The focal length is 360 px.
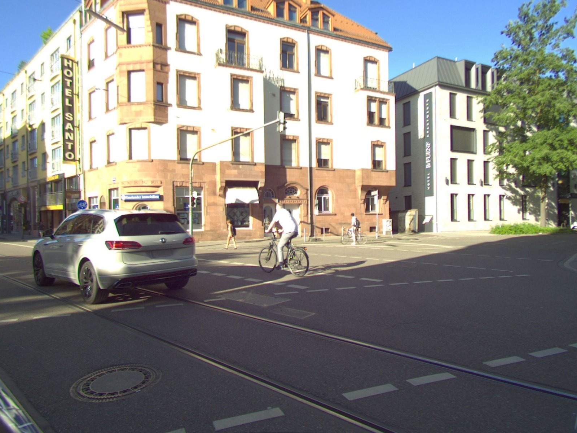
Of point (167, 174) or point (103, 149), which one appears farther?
point (103, 149)

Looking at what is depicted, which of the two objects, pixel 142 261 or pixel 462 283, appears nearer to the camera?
pixel 142 261

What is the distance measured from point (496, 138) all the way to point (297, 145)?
2291cm

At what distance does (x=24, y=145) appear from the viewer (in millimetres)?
38031

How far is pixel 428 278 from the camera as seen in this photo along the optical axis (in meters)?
9.37

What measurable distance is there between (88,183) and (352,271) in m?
23.4

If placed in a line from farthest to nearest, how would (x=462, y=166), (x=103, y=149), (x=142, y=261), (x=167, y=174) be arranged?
1. (x=462, y=166)
2. (x=103, y=149)
3. (x=167, y=174)
4. (x=142, y=261)

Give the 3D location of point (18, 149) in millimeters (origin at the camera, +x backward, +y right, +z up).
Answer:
(-38796, -29602, 7120)

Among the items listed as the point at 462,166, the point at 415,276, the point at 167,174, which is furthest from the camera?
the point at 462,166

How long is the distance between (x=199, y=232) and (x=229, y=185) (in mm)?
19051

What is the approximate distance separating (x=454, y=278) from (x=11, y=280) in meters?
11.7

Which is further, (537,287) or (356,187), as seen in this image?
(356,187)

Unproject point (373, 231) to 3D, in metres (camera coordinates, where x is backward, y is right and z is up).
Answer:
(-30.34, 7.15, -1.25)

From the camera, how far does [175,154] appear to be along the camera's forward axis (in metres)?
23.1

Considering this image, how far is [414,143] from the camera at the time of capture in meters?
35.9

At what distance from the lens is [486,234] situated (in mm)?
34323

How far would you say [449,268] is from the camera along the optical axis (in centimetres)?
1149

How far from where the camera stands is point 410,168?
3669 centimetres

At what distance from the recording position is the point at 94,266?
5.96 m

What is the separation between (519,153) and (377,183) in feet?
43.7

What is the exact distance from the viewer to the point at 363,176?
2883cm

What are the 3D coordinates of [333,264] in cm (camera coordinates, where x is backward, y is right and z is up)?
(-1218, 152, -157)

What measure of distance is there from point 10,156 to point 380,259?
45932mm
